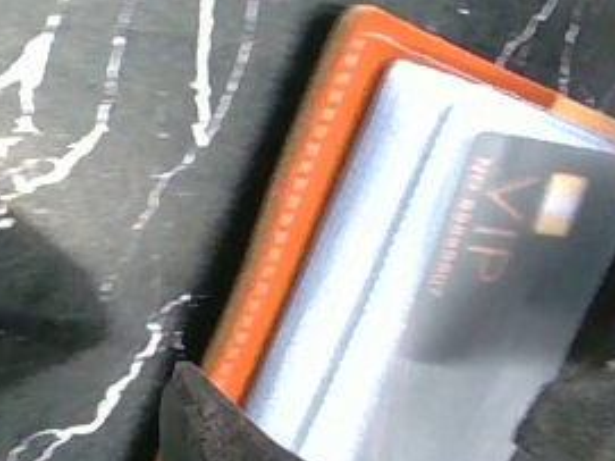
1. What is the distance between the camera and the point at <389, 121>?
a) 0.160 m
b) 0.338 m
a
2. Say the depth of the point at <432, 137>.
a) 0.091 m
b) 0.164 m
b
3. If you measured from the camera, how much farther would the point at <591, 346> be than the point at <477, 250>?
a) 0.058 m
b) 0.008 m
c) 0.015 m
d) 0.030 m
d
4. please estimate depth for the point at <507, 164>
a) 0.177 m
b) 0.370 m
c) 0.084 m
a
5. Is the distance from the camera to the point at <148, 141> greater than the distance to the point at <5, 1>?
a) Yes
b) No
a
